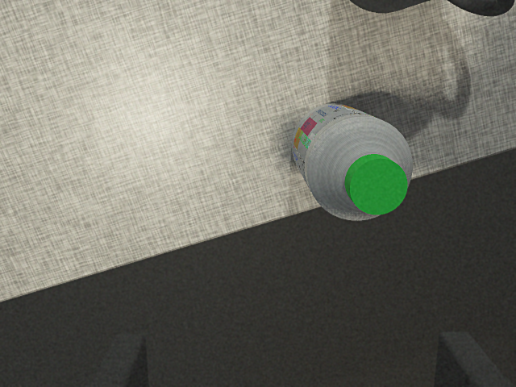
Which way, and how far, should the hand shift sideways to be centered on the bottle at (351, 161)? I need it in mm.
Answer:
Right by 43 millimetres.
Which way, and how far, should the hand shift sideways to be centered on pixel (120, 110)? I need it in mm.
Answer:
Left by 111 millimetres.
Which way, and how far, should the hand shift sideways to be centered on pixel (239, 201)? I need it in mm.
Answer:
Left by 22 millimetres.
